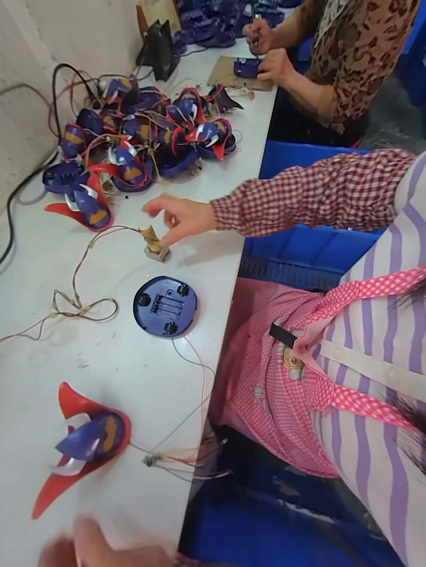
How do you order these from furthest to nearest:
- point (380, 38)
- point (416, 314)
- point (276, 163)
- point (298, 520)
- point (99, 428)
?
point (276, 163), point (380, 38), point (298, 520), point (99, 428), point (416, 314)

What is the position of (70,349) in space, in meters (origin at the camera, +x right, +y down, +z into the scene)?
(-0.253, 0.118, 0.369)

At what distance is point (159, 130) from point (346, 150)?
685 millimetres

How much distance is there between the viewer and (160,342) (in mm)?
377

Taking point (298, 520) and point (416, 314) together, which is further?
point (298, 520)

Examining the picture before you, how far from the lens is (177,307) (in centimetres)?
38.2

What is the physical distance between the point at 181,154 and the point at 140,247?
0.922 feet

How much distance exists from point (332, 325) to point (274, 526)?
1.566 feet

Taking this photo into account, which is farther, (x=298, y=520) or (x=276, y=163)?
(x=276, y=163)

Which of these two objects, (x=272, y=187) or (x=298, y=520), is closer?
(x=272, y=187)

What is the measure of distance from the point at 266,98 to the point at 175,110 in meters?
0.359

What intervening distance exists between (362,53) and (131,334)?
92.2 centimetres

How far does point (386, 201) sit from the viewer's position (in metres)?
0.264

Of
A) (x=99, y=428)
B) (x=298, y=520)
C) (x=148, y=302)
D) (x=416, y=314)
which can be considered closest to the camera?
(x=416, y=314)

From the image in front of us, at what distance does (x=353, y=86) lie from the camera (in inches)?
23.51

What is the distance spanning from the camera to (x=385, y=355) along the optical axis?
194mm

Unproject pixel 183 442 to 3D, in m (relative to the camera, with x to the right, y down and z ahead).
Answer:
(-0.042, 0.226, 0.295)

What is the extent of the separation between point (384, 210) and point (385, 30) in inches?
25.76

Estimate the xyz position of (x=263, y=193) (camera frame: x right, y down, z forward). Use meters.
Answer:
(0.086, -0.154, 0.353)

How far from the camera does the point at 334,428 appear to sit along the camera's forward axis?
0.204 m

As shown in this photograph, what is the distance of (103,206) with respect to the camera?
46.0cm

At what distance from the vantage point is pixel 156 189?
528mm

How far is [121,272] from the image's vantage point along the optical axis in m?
0.429
